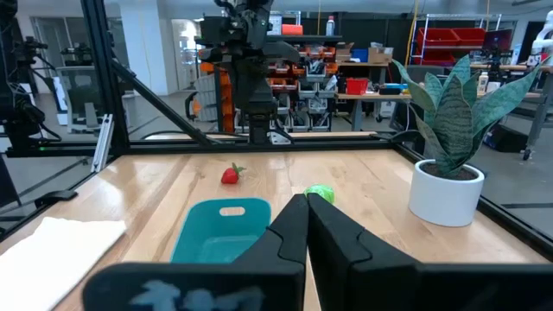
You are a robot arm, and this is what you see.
(1) Determine whether the container at pixel (219, 232) is within 470 mm of the end-effector fingertips.
Solution: yes
